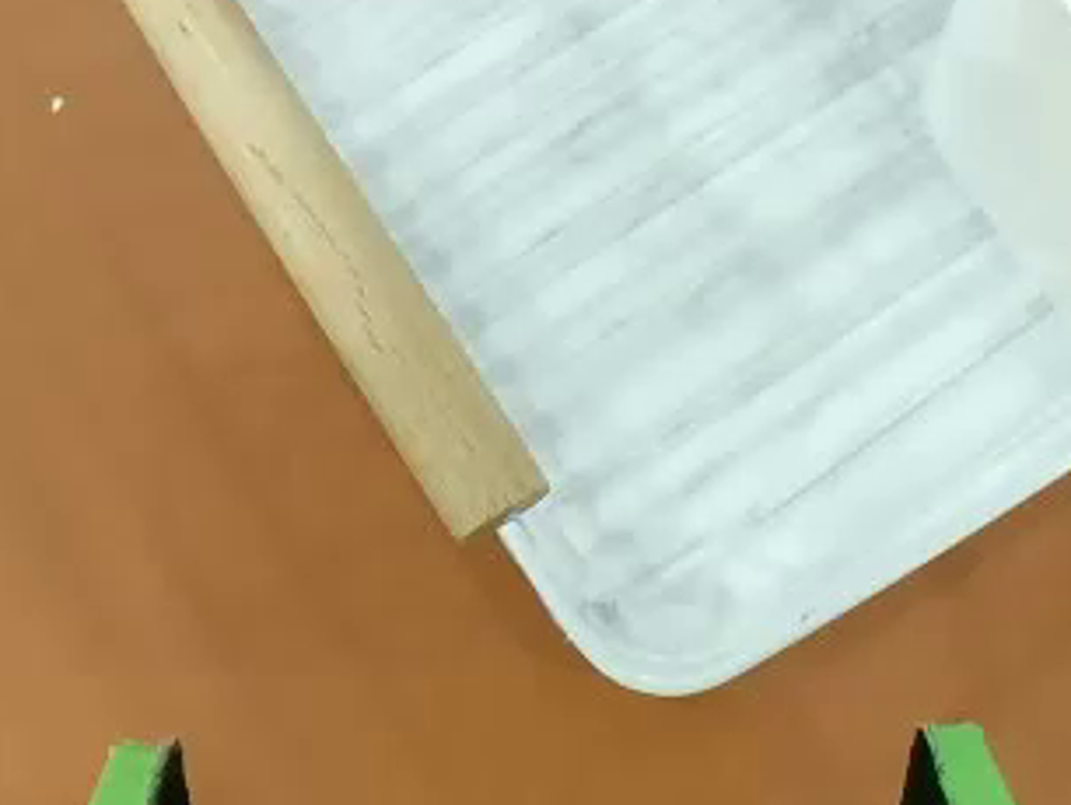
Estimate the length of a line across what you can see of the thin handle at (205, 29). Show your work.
Actual size ≈ 1.4 cm
Endpoints: (161, 58), (241, 7)
Size in pixels = sqrt((241 - 161)^2 + (58 - 7)^2) = 95 px
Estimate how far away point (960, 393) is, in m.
0.282
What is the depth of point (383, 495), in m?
0.303
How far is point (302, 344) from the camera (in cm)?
31.1
